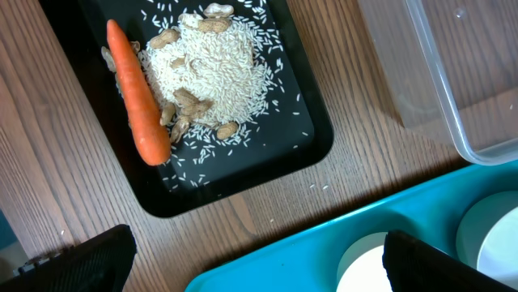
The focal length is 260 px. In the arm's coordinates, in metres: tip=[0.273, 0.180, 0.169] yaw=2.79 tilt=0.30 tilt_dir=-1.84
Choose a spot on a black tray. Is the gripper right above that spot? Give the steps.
Black tray: at (263, 161)
Going straight down, the gripper lands at: (263, 154)
Error right in the image ~ 0.001 m
Error up in the image ~ -0.008 m
Image right, in the arm's axes = (cos(yaw), sin(yaw)) = (cos(2.79), sin(2.79)) = (-0.939, 0.344)
Image up, in the arm's axes = (-sin(yaw), cos(yaw)) = (-0.344, -0.939)
Move = error right * image right + error up * image up = 0.001 * (-0.939, 0.344) + (-0.008) * (-0.344, -0.939) = (0.002, 0.008) m
Target = tip + move = (0.273, 0.180) + (0.002, 0.008) = (0.275, 0.188) m
Length of the move = sqrt(0.002**2 + 0.008**2) = 0.008 m
Lined up (within 0.02 m)? 0.008 < 0.02, so yes
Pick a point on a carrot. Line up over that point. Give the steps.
Carrot: at (150, 133)
Going straight down, the gripper lands at: (263, 154)
Error right in the image ~ -0.103 m
Error up in the image ~ 0.022 m
Image right, in the arm's axes = (cos(yaw), sin(yaw)) = (cos(2.79), sin(2.79)) = (-0.939, 0.344)
Image up, in the arm's axes = (-sin(yaw), cos(yaw)) = (-0.344, -0.939)
Move = error right * image right + error up * image up = -0.103 * (-0.939, 0.344) + 0.022 * (-0.344, -0.939) = (0.089, -0.056) m
Target = tip + move = (0.273, 0.180) + (0.089, -0.056) = (0.362, 0.124) m
Length of the move = sqrt(0.089**2 + (-0.056)**2) = 0.105 m
Already lined up (within 0.02 m)? 0.105 >= 0.02, so no
